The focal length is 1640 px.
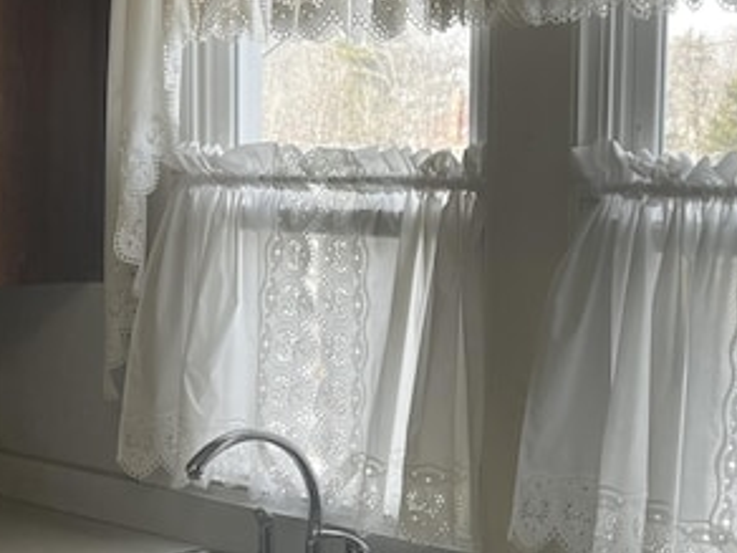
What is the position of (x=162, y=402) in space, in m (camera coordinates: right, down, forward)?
(-0.35, 0.22, 2.78)

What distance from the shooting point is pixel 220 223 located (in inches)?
107

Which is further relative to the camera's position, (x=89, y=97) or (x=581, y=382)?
(x=89, y=97)

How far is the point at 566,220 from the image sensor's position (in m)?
2.33

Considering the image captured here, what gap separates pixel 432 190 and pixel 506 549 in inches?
21.5

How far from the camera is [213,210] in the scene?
2.75 m

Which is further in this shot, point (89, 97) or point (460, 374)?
point (89, 97)

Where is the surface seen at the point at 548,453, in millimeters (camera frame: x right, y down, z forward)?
(250, 246, 2294)

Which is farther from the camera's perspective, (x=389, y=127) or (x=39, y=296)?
(x=39, y=296)

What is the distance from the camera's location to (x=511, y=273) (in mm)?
2395

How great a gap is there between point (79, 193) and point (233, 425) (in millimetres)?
569

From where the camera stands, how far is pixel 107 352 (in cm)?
291

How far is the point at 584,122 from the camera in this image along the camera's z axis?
7.59 feet

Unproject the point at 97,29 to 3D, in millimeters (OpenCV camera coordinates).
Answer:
(-499, -455, 3007)

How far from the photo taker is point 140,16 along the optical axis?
2801 millimetres

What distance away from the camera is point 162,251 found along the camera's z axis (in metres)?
2.79

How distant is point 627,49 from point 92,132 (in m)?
1.13

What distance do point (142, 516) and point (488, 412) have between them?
2.83 feet

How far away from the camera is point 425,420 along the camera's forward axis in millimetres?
2435

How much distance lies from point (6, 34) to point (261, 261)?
641mm

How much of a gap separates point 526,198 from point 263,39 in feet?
1.82
